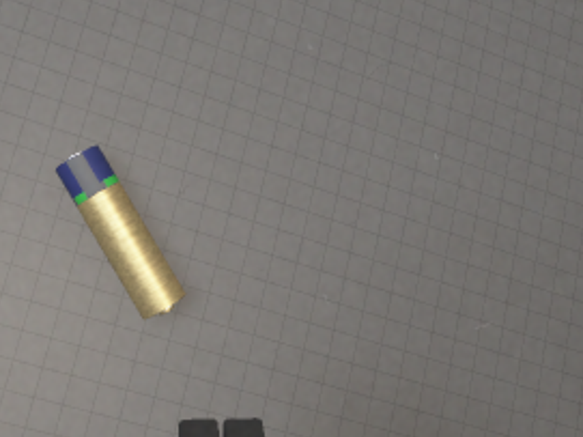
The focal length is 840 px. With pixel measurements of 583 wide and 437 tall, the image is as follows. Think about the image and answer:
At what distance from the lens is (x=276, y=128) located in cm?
26.9

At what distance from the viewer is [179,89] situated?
25.8 centimetres

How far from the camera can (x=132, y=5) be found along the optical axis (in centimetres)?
25.6

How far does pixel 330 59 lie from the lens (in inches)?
11.06

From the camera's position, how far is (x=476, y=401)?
0.284 metres

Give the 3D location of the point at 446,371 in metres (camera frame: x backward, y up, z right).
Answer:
(-0.281, -0.049, 0.048)

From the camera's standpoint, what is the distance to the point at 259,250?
26.1cm

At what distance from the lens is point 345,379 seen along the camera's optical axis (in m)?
0.266

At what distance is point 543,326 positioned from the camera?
0.298 m
